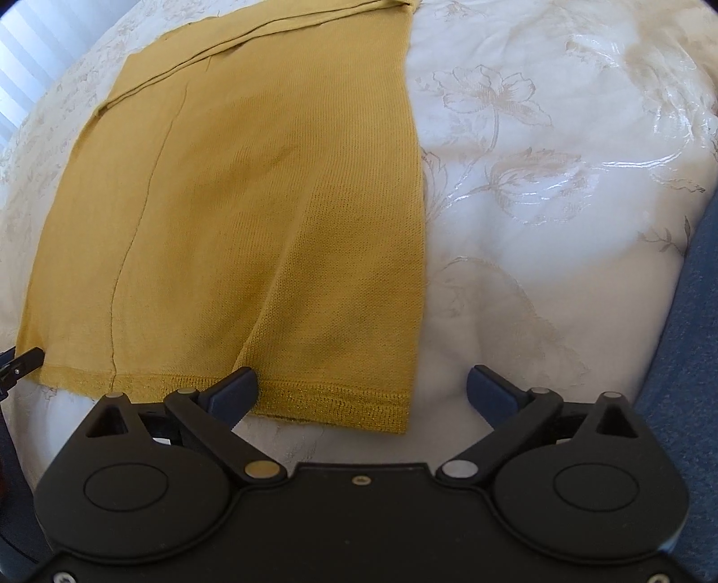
How far into the scene is the surface at (485,94), counting from the camera? Answer in a sentence.
Answer:
Relative to the camera, the surface at (485,94) sits at a depth of 163 mm.
How far is the surface at (361,58) located from the surface at (381,277)? Answer in a sentence.
Answer:
The surface at (361,58) and the surface at (381,277) sit about 163 mm from each other.
What's the as-the-crow-flies distance from the surface at (404,217) to the surface at (433,427)? Answer in a sentence.
Answer:
The distance separating the surface at (404,217) and the surface at (433,427) is roughly 91 mm.
the surface at (361,58) or the surface at (433,427) nearer to camera
Answer in a sentence.
Answer:
Of the surface at (361,58) and the surface at (433,427), the one in front from the camera's view is the surface at (433,427).
Give me the difference in range between the surface at (360,106) and the surface at (404,217), the first being farther. Answer in a sentence.
Answer:
The distance from the camera to the surface at (360,106) exceeds that to the surface at (404,217) by 24 mm.
What distance is the surface at (381,277) from the camera at? Answer in a sentence.
Answer:
The distance from the camera to the surface at (381,277) is 141 mm.
From this vantage point, how far off is the surface at (614,274)? Answer in a sentence.
Answer:
The z-distance from the camera to the surface at (614,274) is 123 mm.
